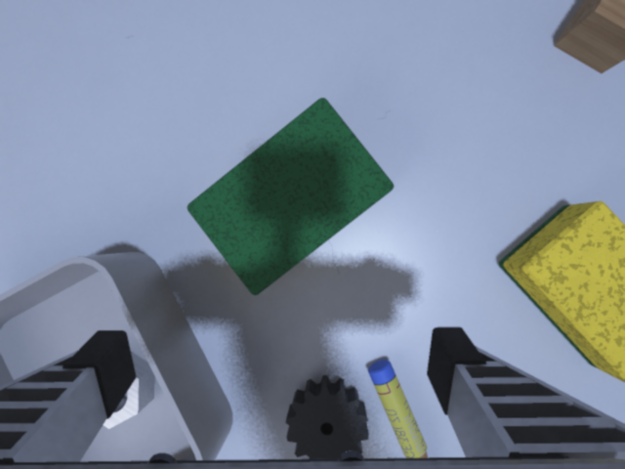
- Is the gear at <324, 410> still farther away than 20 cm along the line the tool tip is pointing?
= no
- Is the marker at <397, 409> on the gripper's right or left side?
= right
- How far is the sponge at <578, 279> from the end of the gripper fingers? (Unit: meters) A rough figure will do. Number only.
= 0.18
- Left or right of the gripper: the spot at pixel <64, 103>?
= left
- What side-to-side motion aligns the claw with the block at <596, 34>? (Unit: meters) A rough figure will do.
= right 0.18
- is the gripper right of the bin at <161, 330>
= yes
